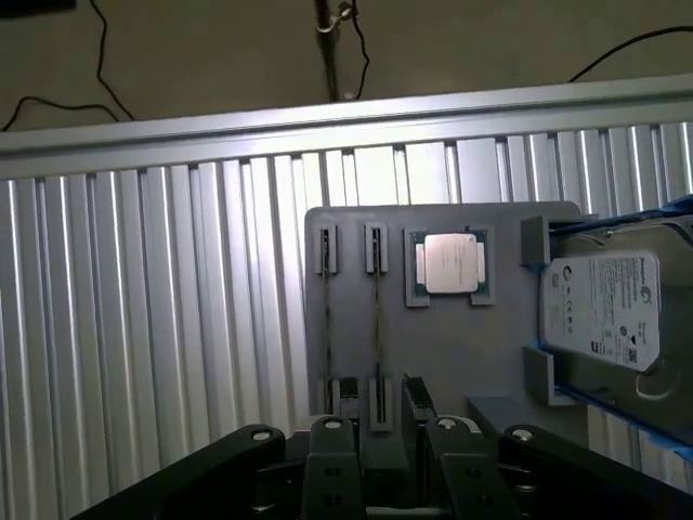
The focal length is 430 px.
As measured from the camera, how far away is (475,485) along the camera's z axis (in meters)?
0.078

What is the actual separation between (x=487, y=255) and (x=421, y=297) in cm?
5.7

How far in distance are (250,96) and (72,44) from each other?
53.7 cm

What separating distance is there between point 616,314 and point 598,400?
55mm

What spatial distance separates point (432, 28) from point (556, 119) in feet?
3.238

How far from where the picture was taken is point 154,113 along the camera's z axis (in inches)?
46.07

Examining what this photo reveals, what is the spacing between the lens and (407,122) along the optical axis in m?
0.332

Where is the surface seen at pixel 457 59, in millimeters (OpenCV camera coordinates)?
(303, -557, 1147)

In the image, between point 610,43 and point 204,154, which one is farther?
point 610,43

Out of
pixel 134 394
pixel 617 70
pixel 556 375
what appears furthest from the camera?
pixel 617 70

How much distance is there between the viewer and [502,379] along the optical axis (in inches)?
12.39

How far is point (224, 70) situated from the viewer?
3.847 feet

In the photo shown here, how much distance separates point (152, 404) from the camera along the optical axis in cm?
32.3

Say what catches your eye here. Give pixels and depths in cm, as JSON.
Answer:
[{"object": "grey tray", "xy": [357, 233], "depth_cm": 31.9}, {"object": "hard drive", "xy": [601, 308], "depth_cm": 23.7}, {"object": "processor", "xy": [450, 262], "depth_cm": 30.4}]

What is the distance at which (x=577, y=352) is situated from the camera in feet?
0.857

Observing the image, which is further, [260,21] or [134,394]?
[260,21]

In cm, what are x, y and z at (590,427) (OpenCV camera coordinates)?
(18.7, 12.4, 32.2)

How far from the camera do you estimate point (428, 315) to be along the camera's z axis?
12.45 inches
